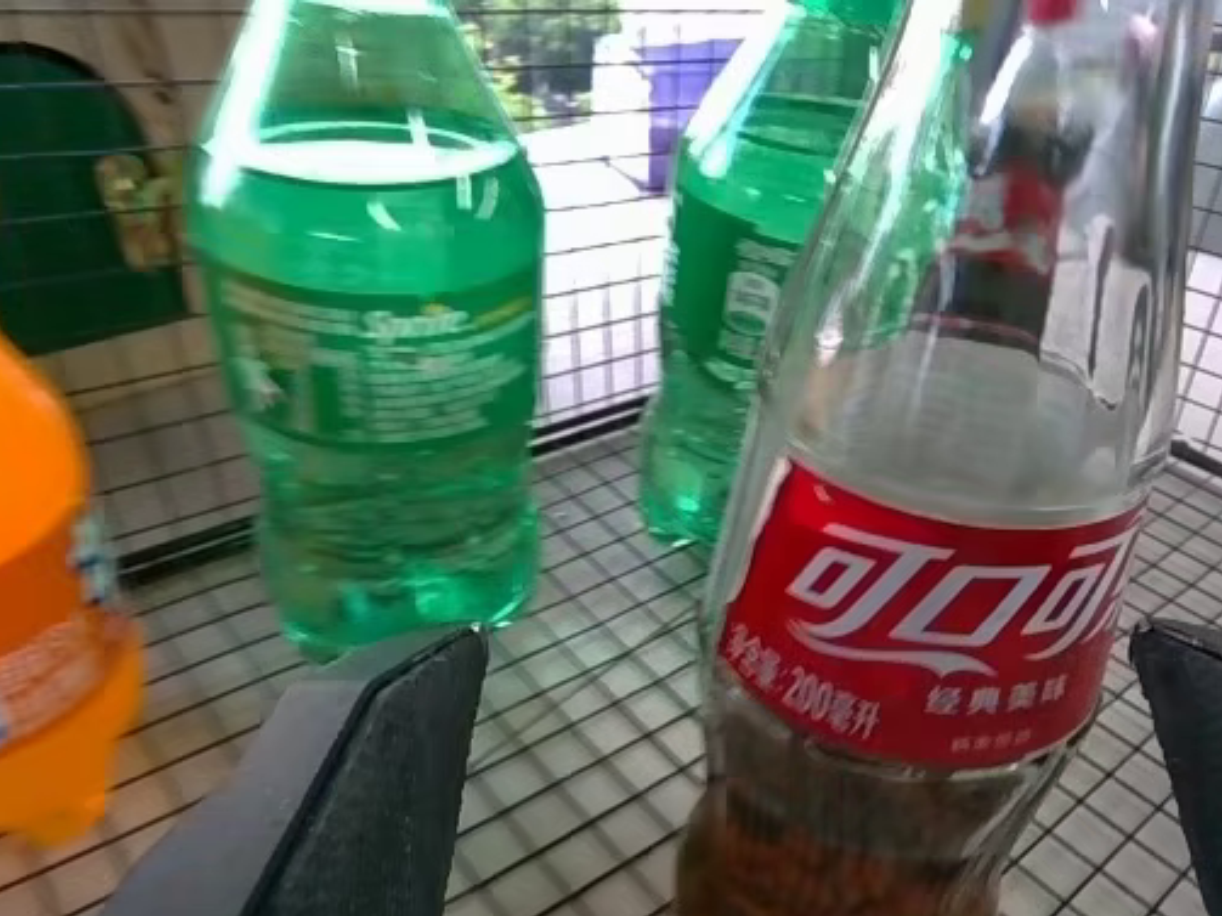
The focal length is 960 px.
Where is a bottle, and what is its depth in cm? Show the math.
Position in the image: (368, 200)
Edges: (217, 344), (541, 277)
Apparent size = √((541 - 217)² + (344 - 277)²) = 331 px
True size ≈ 5.8 cm
Distance = focal length · true size / apparent size = 960 · 5.8 / 331 = 16.8 cm
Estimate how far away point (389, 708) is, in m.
0.07
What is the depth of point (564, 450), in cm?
31.0
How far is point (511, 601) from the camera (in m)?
0.23
